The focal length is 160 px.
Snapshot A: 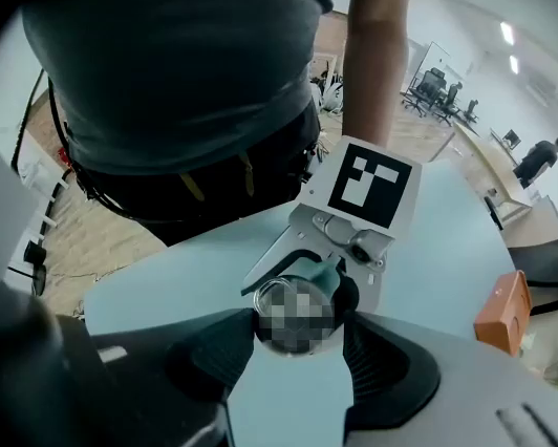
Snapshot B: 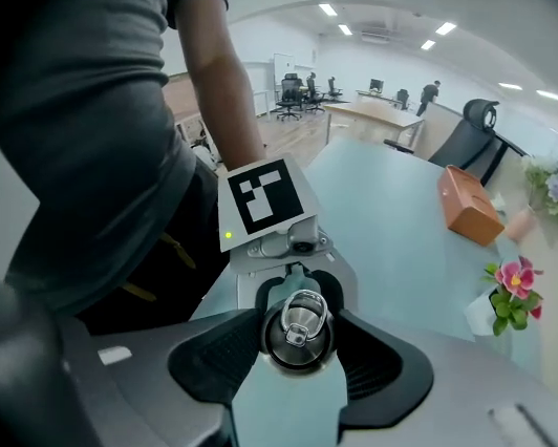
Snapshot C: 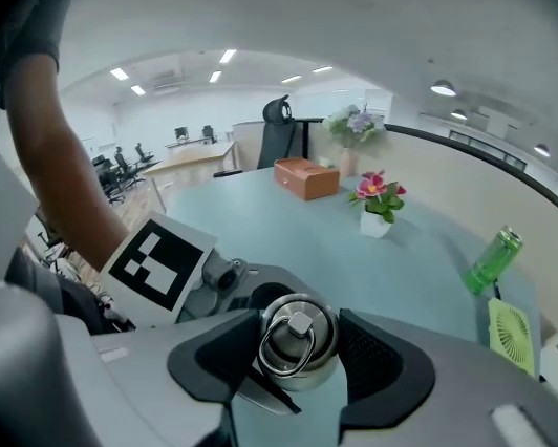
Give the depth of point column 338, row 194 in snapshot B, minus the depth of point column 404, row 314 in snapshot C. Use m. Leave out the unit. 0.200
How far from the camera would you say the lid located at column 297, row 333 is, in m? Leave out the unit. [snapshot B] 0.078
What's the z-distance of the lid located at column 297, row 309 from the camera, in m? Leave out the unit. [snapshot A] 0.089
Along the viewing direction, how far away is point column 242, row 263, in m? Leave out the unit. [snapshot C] 0.151
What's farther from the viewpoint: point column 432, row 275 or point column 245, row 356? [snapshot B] point column 432, row 275
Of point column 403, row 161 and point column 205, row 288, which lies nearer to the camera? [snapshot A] point column 403, row 161
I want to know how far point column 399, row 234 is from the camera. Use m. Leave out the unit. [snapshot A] 0.096
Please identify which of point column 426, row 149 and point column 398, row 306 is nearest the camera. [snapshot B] point column 398, row 306
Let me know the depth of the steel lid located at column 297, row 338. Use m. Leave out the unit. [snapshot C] 0.085
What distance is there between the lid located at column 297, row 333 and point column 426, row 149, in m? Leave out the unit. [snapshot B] 2.083
